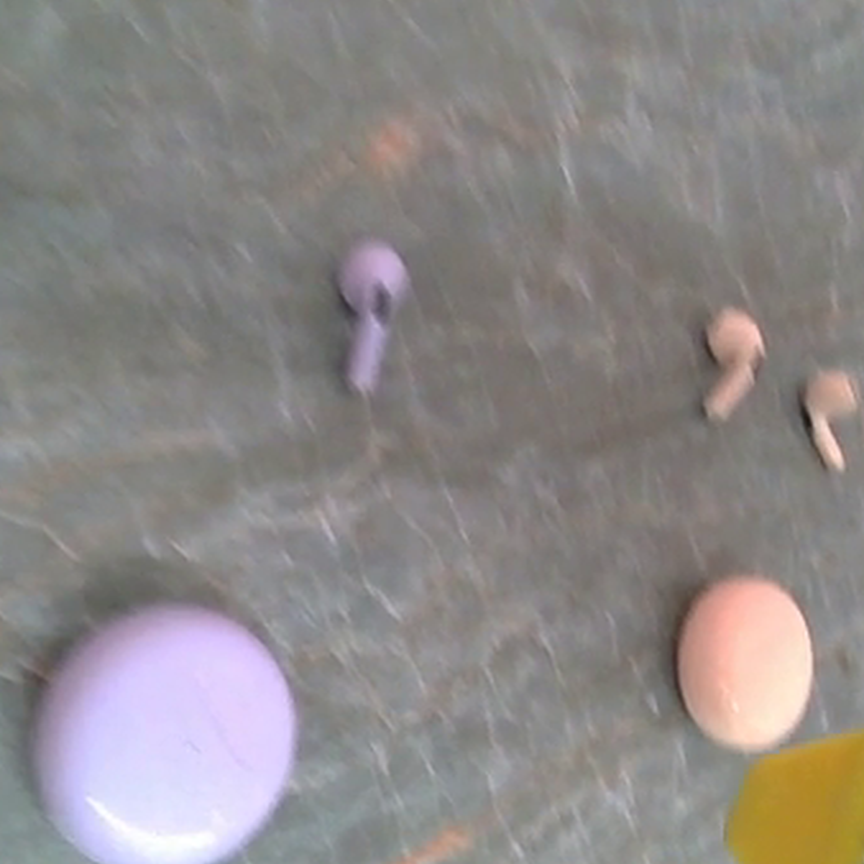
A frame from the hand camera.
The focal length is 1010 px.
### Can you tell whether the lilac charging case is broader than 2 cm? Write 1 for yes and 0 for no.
1

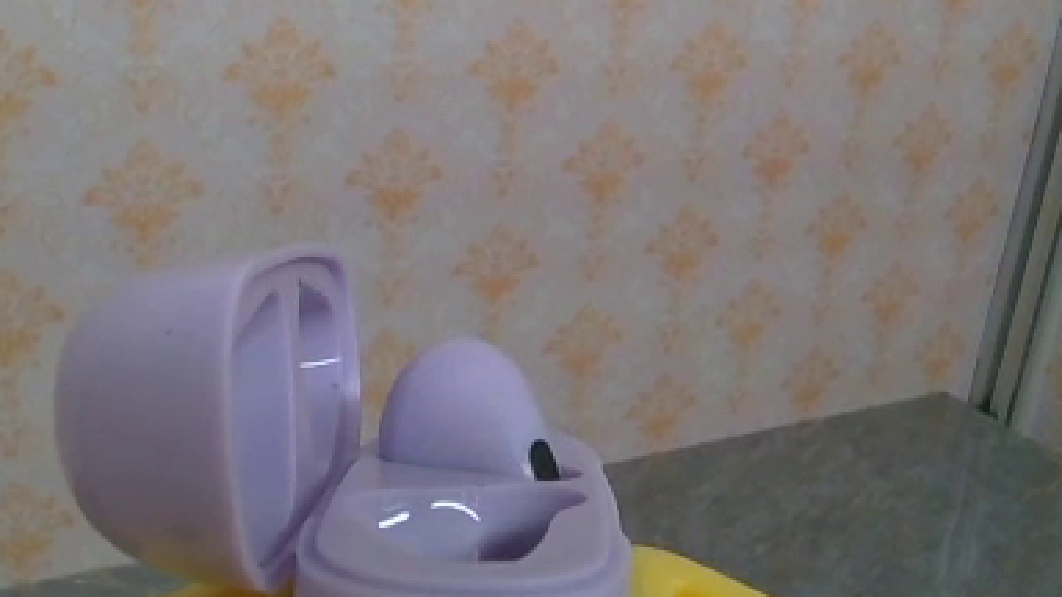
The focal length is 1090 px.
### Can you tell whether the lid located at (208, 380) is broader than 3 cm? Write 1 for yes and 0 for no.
0

